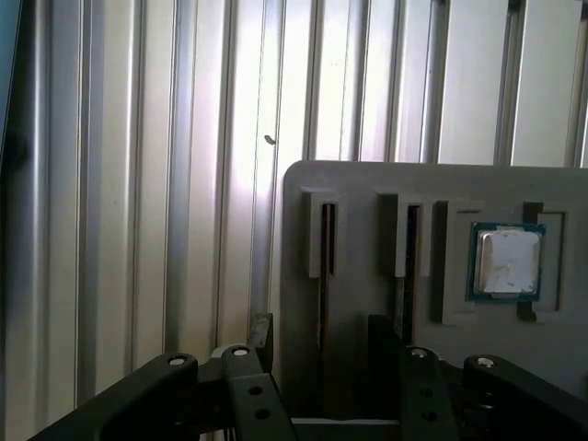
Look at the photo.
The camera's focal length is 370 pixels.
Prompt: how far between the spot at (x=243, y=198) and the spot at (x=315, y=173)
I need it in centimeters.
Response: It's about 3.6cm.

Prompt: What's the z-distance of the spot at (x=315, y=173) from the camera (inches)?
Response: The camera is 6.6in from the spot at (x=315, y=173).

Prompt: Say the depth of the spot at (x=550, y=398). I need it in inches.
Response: About 3.3in from the camera.

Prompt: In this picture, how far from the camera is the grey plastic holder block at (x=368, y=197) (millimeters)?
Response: Its depth is about 170mm.

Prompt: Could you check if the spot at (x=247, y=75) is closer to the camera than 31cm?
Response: Yes

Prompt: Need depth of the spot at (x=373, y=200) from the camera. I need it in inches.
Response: That's 6.7in.

